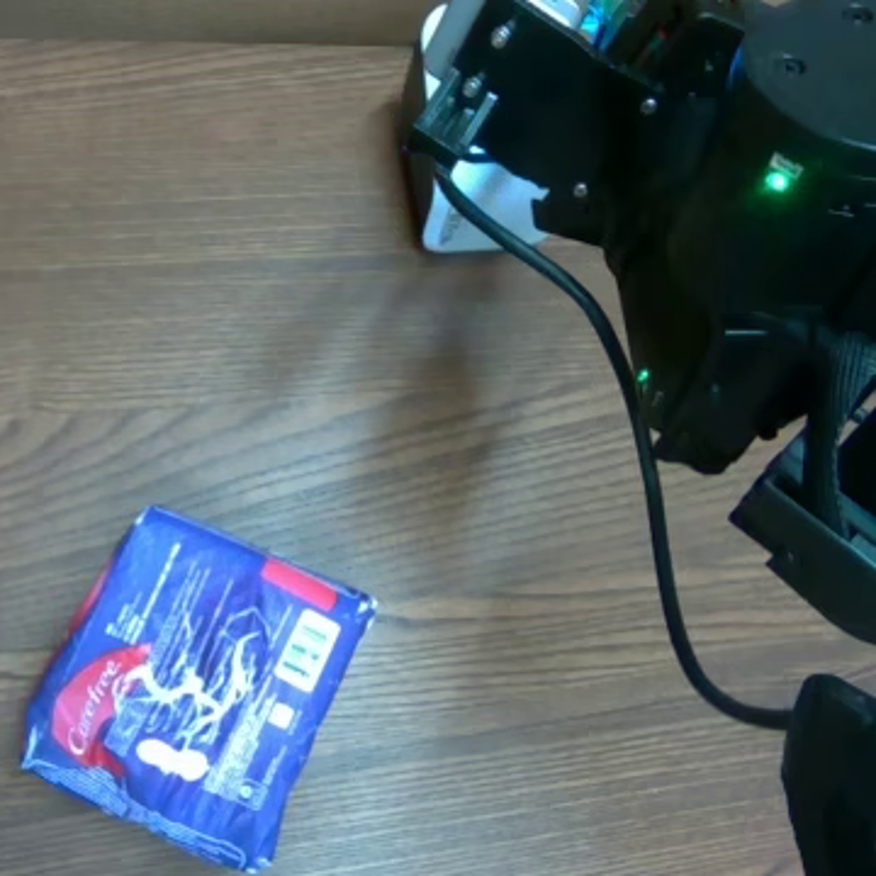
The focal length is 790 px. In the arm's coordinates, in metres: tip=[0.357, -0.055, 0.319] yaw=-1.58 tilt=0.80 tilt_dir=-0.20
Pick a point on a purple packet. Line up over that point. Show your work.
Purple packet: pixel (186, 697)
Where the gripper would land: (239, 711)
Offset right in the image ≈ -0.022 m
Offset up in the image ≈ 0.006 m
Image right, in the arm's axes = (cos(yaw), sin(yaw)) = (cos(-1.58), sin(-1.58)) = (-0.009, -1.000)
Image up, in the arm's axes = (-sin(yaw), cos(yaw)) = (1.000, -0.009)
Move = offset right * image right + offset up * image up = -0.022 * (-0.009, -1.000) + 0.006 * (1.000, -0.009) = (0.006, 0.022) m
Goal = tip + move = (0.357, -0.055) + (0.006, 0.022) = (0.363, -0.033) m
Distance to move = sqrt(0.006^2 + 0.022^2) = 0.023 m
Lined up before the move (within 0.02 m)? 0.023 >= 0.02, so no
